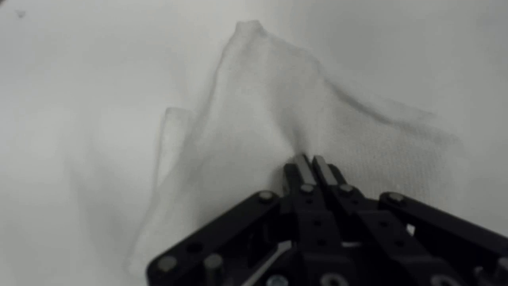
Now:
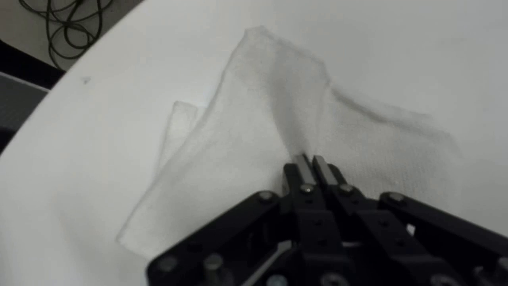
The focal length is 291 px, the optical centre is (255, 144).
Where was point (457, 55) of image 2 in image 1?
[404, 38]
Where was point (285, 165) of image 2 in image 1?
moved
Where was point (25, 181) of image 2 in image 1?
out of view
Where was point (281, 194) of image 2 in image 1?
moved
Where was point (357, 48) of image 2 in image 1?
[302, 14]
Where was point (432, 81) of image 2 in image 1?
[371, 63]
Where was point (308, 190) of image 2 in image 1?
on the gripper
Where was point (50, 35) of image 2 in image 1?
out of view
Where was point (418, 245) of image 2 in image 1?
on the gripper
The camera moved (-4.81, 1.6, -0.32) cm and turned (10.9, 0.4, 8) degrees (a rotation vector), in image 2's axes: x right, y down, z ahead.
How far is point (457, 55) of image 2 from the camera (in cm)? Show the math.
Match in image 1: (404, 38)
Lens distortion: small
Without the rotation = (404, 38) rotated by (-10.9, -0.4, -8) degrees = (382, 79)
Shift in x = 382 - 457 = -75 px
Pixels from centre = 382 - 255 = 127 px
Depth = (focal length * move right - pixels from centre * move ahead) / shift = (291 * (-4.81) - 127 * (-0.32)) / (-75) = (-1399.71 - (-40.64)) / (-75) = -1359.07 / (-75) = 18.1 cm
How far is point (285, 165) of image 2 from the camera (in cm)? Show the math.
Match in image 1: it moved, so can't triangulate
Depth by eye ~ 16.4 cm
